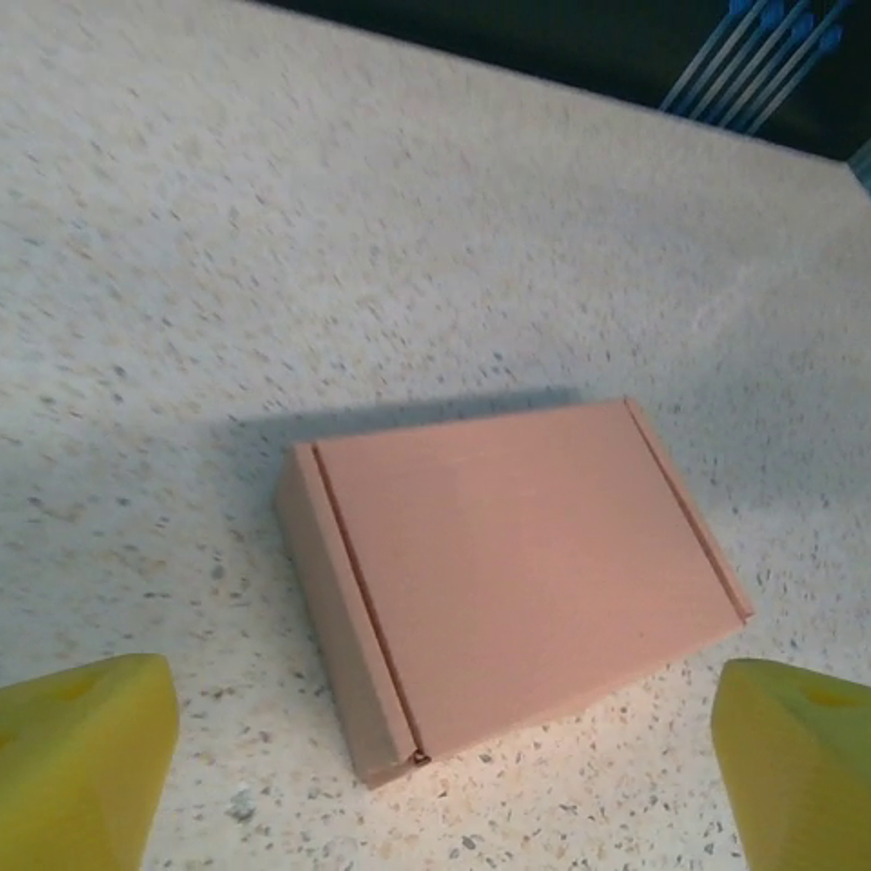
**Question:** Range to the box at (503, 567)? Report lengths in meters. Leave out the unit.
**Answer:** 0.230

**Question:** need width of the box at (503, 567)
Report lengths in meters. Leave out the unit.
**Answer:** 0.102

